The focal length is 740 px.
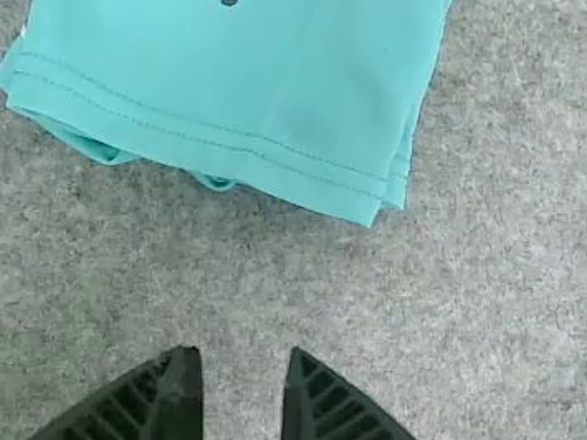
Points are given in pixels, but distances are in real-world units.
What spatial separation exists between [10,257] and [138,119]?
0.065 metres

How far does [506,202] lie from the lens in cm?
31.4

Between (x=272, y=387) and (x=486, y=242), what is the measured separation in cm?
10.8

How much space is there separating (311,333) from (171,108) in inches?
4.00

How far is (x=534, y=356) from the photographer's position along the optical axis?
0.318 meters

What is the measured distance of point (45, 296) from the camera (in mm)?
251

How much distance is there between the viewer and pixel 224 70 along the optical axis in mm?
250

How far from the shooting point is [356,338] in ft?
0.954

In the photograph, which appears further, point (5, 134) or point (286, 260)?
point (286, 260)

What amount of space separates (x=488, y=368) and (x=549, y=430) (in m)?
0.041

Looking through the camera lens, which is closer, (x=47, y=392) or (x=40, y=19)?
(x=40, y=19)

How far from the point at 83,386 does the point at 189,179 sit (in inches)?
3.23

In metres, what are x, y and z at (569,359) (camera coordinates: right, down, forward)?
(0.118, 0.060, 0.324)

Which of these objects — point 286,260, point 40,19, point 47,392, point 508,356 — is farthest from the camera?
point 508,356

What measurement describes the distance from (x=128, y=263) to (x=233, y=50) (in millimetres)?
83

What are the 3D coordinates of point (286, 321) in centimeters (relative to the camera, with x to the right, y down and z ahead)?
(-0.2, 3.9, 28.1)

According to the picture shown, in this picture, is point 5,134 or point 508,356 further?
point 508,356

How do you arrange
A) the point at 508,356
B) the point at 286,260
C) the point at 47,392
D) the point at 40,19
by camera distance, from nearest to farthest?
the point at 40,19
the point at 47,392
the point at 286,260
the point at 508,356

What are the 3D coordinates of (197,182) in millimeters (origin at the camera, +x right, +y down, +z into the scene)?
(-35, -14, 270)

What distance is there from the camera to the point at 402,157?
28.6cm

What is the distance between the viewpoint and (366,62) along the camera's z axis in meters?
0.263

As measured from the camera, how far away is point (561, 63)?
0.322 metres

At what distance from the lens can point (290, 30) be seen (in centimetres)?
25.9
